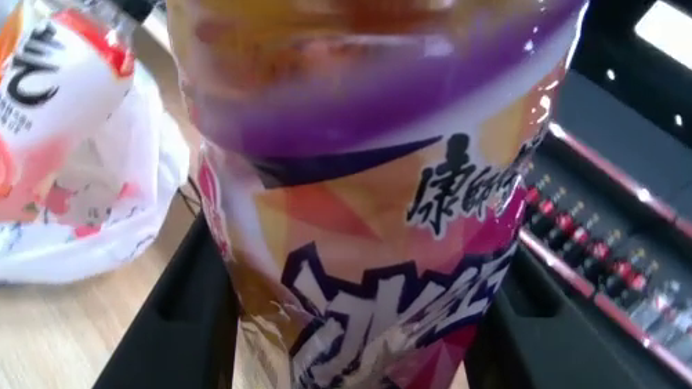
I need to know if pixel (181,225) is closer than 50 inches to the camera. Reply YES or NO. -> YES
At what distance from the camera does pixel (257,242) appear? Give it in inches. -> Around 2.9 inches
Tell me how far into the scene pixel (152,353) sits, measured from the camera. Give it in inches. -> Around 2.8 inches
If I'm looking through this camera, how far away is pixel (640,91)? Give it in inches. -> Around 116.7 inches
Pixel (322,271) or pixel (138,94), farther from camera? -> Pixel (138,94)
